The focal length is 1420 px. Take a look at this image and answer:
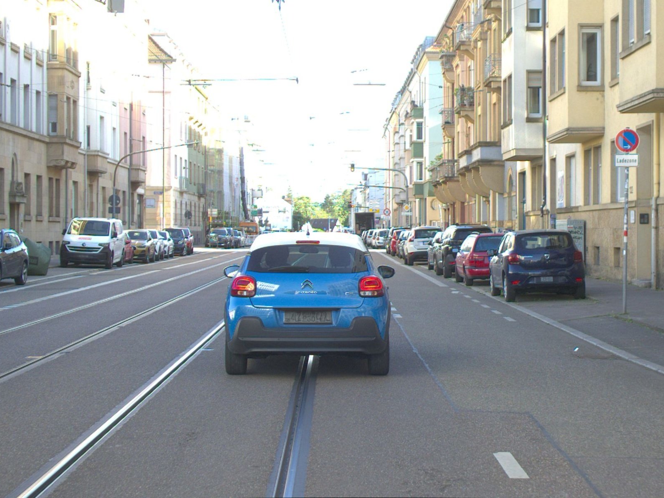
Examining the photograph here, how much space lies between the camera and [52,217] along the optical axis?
60.7 m

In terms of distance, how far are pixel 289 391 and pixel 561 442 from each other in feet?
12.7

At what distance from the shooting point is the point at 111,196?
7608 cm

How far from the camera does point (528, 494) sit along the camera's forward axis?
27.9 feet

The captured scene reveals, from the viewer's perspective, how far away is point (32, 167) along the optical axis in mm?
57211

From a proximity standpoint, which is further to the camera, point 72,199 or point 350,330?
point 72,199

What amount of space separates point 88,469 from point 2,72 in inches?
1656

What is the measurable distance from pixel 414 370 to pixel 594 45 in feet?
81.2

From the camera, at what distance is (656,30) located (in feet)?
97.9

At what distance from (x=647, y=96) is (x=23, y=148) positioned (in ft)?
103

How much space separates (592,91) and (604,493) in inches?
1231

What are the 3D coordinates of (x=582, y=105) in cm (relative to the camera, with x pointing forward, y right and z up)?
(3883, 685, 391)

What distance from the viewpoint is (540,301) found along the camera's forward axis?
31.2 m

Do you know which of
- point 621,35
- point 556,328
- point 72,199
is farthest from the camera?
point 72,199

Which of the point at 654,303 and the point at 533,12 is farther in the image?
the point at 533,12

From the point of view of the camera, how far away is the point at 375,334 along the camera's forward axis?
1366cm

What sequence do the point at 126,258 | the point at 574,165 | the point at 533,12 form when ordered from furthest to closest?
1. the point at 126,258
2. the point at 533,12
3. the point at 574,165

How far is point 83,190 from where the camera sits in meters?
68.2

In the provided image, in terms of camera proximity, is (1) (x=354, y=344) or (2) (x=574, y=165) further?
(2) (x=574, y=165)

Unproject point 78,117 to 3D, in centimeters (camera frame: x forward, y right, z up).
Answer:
(6297, -1119, 577)

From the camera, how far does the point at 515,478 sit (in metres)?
9.02

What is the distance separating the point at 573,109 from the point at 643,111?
9.30 metres

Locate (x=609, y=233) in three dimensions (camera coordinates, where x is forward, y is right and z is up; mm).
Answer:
(39862, 7804, 421)
